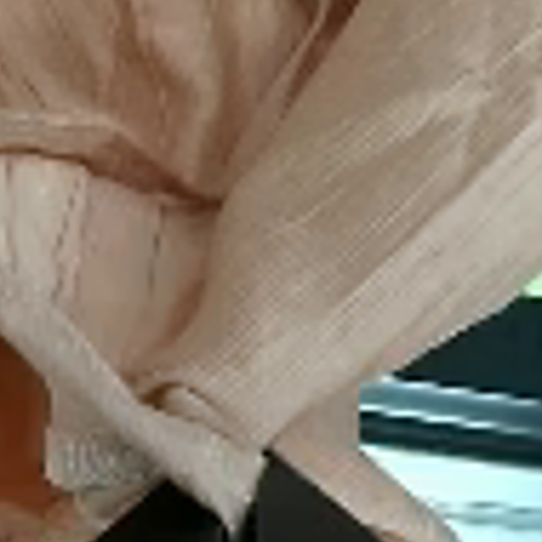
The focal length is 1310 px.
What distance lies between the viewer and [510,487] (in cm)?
42.8

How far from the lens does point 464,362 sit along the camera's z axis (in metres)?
0.422

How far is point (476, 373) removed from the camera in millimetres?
423

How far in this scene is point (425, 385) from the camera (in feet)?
1.388

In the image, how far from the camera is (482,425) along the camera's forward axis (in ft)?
1.397

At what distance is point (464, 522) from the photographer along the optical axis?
429 millimetres
